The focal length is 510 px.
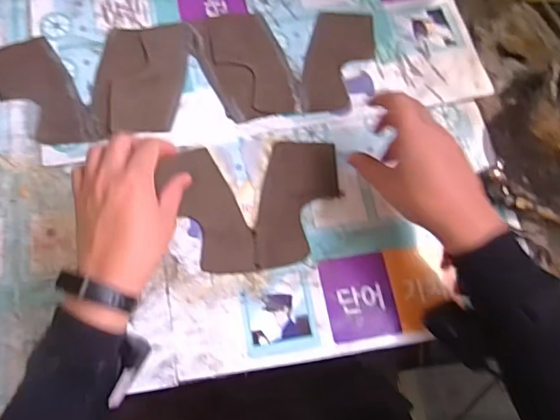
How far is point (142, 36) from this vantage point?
0.60m

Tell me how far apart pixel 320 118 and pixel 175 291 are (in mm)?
256

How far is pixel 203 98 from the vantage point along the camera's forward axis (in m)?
0.59

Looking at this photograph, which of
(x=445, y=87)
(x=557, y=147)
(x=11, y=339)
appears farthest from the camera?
(x=445, y=87)

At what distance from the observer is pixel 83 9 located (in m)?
0.60

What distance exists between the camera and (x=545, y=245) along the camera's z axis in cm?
56.2

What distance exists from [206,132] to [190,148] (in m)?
0.03

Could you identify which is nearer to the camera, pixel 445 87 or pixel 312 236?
pixel 312 236

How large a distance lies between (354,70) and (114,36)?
29.0cm

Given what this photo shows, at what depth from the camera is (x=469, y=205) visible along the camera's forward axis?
44.5cm

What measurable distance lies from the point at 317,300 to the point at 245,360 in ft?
0.31

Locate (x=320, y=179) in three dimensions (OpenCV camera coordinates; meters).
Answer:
(0.043, -0.033, 0.565)

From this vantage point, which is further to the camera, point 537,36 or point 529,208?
point 537,36

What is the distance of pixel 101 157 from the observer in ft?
1.43

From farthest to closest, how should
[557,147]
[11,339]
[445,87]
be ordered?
[445,87] → [557,147] → [11,339]

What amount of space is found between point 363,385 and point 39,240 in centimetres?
44.5

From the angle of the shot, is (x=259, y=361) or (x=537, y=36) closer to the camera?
(x=259, y=361)

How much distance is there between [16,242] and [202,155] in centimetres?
21.5

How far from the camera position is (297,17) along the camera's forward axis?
0.64 metres

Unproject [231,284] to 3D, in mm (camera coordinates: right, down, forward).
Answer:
(-51, 76, 522)

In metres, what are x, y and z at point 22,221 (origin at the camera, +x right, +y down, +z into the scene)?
(-0.270, 0.012, 0.517)

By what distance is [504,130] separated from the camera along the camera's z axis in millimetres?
600

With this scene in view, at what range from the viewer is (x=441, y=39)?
0.64m
